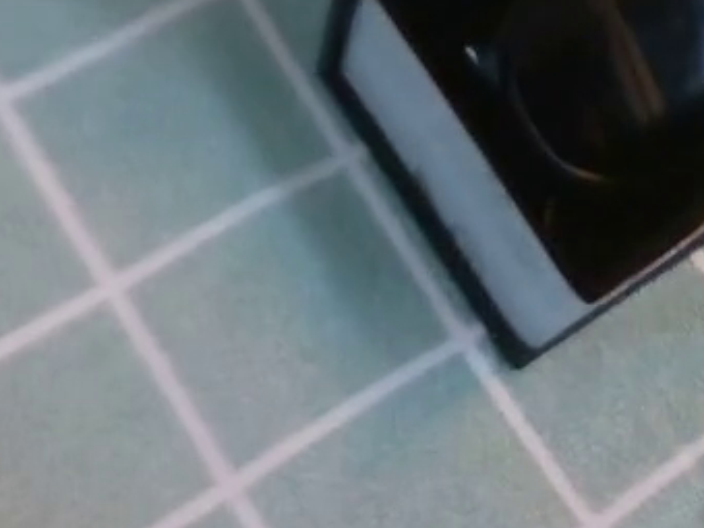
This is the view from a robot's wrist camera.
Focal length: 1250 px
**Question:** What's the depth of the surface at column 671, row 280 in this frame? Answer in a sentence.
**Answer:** From the lens, the surface at column 671, row 280 is about 23.0 centimeters away.

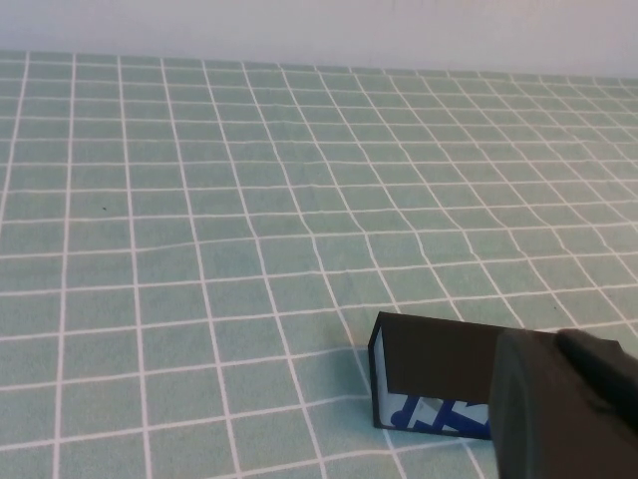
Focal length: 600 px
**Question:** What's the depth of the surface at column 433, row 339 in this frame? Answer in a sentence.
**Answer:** From the lens, the surface at column 433, row 339 is about 38.1 centimeters away.

